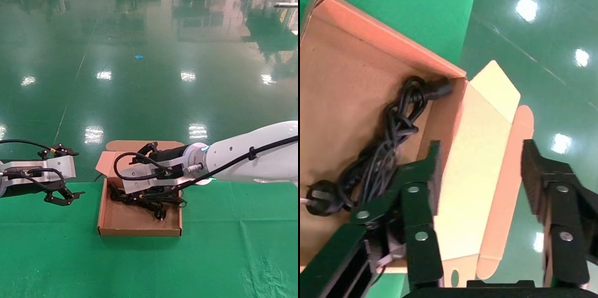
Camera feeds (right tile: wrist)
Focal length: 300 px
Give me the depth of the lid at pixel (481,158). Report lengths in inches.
The camera is 18.2 inches from the lid at pixel (481,158).
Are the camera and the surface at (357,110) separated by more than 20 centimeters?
Yes.
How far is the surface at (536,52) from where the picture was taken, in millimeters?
1576 millimeters.
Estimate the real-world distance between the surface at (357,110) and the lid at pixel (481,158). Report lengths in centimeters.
About 20.3 centimeters.
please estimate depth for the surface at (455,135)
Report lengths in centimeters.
Looks like 38.1 centimeters.
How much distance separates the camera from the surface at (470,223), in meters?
Approximately 0.460 meters.
